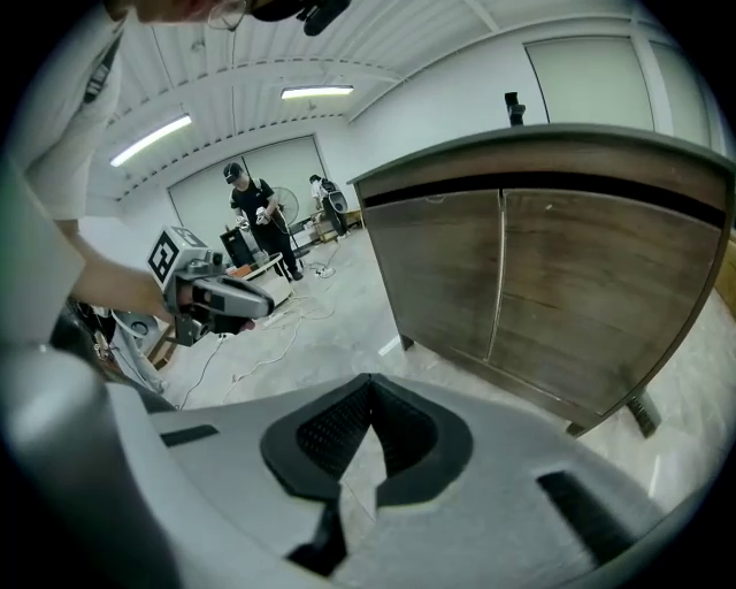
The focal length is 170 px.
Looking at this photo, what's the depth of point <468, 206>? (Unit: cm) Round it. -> Approximately 27 cm.
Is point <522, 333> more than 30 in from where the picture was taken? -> Nope.
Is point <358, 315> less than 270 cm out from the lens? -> Yep.
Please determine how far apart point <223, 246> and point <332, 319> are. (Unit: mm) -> Approximately 3427 mm.
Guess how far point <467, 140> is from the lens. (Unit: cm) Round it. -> Approximately 20 cm.
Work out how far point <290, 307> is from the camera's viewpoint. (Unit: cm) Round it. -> Approximately 155 cm.
